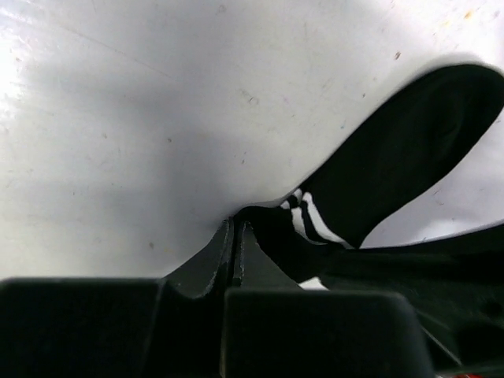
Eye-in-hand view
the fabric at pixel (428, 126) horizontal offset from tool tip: Right 10 centimetres
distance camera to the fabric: 17 centimetres
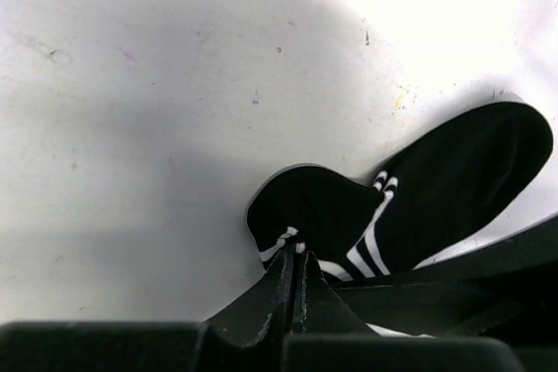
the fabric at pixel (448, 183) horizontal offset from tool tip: Right 7 centimetres
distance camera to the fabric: 19 centimetres
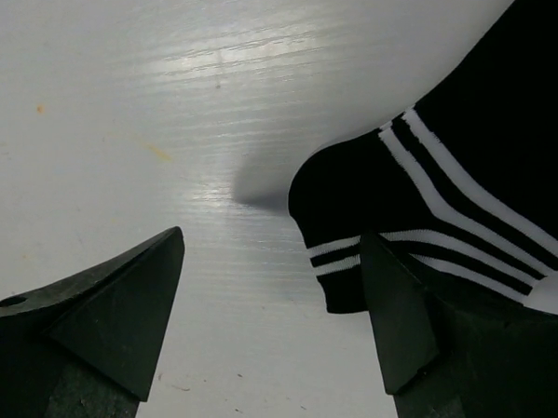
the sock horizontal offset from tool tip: Right 7 centimetres
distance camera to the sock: 13 centimetres
